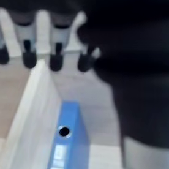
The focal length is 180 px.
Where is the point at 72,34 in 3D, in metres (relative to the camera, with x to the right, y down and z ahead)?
(-0.017, -0.068, 0.263)

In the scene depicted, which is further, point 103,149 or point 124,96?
point 103,149

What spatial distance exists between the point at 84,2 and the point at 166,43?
0.023m

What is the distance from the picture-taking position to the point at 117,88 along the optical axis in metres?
0.059

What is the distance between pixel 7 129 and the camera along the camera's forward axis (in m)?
0.526

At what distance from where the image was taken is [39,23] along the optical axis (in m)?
0.255

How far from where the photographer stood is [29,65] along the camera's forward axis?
11.9 centimetres

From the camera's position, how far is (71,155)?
325 mm

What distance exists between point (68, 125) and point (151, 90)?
0.318 m

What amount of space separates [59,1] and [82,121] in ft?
1.248

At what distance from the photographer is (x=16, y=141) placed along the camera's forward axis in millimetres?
210

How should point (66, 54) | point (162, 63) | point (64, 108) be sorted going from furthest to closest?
point (64, 108) → point (66, 54) → point (162, 63)

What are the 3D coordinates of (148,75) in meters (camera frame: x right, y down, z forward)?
(0.016, -0.002, 0.052)

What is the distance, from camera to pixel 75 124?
36.5 centimetres

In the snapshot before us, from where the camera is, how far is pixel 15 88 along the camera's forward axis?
14.79 inches

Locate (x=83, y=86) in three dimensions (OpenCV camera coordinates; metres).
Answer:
(-0.003, 0.003, 0.345)

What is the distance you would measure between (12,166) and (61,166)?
130mm

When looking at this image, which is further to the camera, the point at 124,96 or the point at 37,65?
the point at 37,65

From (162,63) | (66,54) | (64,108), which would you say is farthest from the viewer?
(64,108)

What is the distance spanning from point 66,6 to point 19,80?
31.7 centimetres

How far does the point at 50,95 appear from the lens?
32.6 centimetres

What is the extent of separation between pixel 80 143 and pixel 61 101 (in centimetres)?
10.5

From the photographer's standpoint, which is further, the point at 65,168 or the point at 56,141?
the point at 56,141
